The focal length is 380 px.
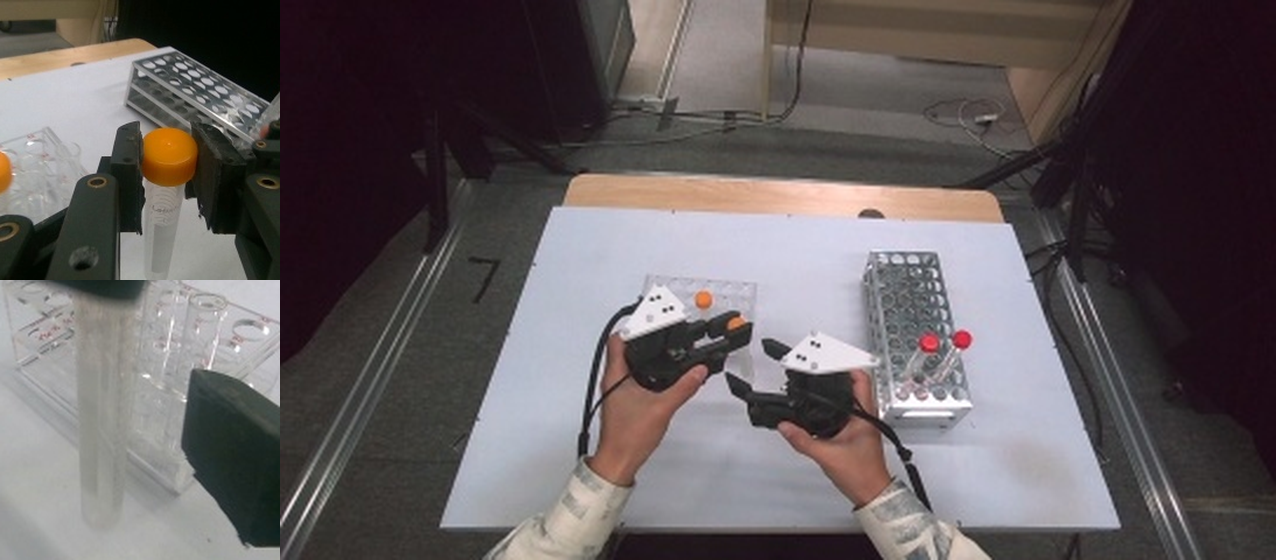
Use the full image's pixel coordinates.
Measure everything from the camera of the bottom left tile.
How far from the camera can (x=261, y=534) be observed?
0.291 feet

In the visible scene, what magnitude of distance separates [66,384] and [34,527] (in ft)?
0.36

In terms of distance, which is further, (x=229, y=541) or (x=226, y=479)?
(x=229, y=541)

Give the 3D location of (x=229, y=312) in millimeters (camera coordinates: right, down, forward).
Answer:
(47, -59, 222)

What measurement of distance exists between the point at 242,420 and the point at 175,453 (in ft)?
0.43

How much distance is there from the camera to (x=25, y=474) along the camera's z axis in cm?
22.2

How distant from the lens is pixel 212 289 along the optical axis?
0.37 m

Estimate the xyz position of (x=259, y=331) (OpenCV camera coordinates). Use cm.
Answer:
(5.8, -4.5, 21.0)

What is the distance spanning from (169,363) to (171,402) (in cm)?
1.8

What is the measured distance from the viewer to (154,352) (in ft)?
0.63

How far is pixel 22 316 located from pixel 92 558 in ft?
0.57

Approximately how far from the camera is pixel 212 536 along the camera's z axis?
0.21 metres

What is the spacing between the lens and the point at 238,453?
0.294 feet

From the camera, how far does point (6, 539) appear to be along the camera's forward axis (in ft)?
0.64

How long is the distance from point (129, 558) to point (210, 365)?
10.2 cm

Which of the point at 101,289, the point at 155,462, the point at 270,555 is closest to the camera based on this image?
the point at 101,289

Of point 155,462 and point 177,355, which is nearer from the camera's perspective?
point 177,355

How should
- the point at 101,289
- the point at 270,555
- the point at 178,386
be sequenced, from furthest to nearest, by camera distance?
the point at 270,555 > the point at 178,386 > the point at 101,289

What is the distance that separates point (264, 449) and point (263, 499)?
0.034ft

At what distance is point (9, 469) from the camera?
223mm

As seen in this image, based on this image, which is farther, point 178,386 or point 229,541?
point 229,541

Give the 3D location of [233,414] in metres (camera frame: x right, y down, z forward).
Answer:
(0.019, -0.001, 0.090)

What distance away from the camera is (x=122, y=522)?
0.688ft
